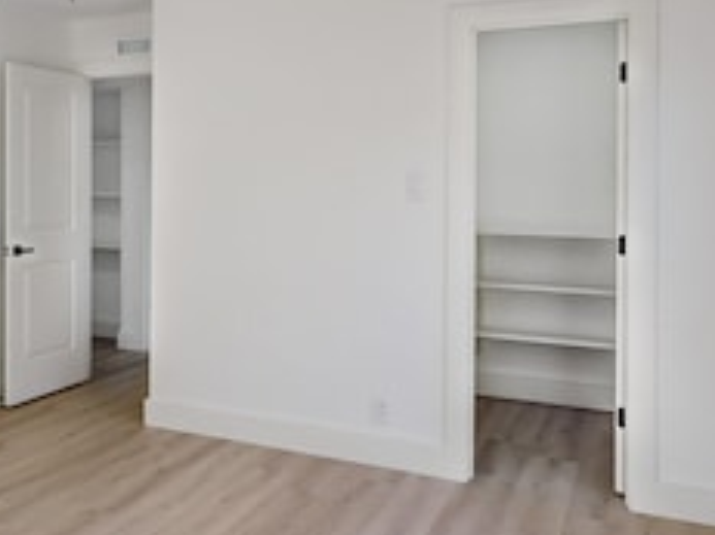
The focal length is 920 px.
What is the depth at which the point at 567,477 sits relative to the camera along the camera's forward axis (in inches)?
188

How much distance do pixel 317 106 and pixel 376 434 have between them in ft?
5.28

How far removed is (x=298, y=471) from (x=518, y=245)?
254 centimetres

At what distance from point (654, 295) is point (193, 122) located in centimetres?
227

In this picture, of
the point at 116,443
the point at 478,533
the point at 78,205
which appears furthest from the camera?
the point at 78,205

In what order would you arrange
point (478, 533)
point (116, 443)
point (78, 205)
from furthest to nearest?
point (78, 205)
point (116, 443)
point (478, 533)

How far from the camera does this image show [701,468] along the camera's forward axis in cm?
430

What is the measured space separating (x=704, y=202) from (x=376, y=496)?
70.7 inches

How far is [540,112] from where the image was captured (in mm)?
6132

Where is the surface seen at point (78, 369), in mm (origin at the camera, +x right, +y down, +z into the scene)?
(-1825, 680, 5890)

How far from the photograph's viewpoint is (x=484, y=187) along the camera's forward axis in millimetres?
6276

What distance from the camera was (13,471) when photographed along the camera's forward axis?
410 centimetres

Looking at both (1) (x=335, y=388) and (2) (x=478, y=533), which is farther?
(1) (x=335, y=388)

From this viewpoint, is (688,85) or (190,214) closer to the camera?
(688,85)

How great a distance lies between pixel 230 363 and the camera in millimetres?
4910

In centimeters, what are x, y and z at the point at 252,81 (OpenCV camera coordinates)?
(-55, -96, 471)

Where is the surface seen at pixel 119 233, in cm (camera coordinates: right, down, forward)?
(-195, -27, 736)

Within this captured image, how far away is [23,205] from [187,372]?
1399 millimetres

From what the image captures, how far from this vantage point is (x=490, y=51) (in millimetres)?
6100

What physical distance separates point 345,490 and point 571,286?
8.35ft

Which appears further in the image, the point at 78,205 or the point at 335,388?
the point at 78,205

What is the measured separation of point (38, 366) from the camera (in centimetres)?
543

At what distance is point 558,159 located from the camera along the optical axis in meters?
6.13
